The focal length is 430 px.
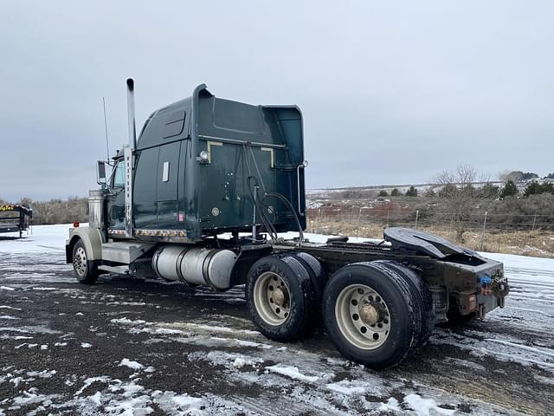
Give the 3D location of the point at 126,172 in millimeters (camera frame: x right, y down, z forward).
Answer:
(-2760, -660, 7820)

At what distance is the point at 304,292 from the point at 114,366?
211 centimetres

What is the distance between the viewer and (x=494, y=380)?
12.8ft

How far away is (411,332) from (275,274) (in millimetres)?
1785

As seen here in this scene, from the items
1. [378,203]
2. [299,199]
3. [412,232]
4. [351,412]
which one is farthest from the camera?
[378,203]

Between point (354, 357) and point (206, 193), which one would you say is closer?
point (354, 357)

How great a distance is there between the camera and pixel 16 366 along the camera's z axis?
14.1 ft

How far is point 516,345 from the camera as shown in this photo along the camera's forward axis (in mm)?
4855

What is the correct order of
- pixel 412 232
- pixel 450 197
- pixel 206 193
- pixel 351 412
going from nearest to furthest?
1. pixel 351 412
2. pixel 412 232
3. pixel 206 193
4. pixel 450 197

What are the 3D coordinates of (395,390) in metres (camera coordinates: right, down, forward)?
(1.02, 1.58, 3.69)

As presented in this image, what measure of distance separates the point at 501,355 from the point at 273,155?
4.56 metres

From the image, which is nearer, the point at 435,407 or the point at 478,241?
the point at 435,407

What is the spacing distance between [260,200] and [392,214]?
61.1ft

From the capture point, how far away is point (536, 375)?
4004 millimetres

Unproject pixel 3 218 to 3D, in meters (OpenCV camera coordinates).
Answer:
(-13.67, 0.54, 21.30)

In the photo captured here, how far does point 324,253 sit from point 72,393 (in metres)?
2.99

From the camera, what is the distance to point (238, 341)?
5.09 metres

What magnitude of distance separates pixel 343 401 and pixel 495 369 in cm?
173

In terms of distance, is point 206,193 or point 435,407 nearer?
point 435,407

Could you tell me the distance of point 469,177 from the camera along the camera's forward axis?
22.9 meters

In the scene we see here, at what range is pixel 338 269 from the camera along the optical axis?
16.0ft

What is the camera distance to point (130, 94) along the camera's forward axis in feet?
24.8

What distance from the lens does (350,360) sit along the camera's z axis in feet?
14.2
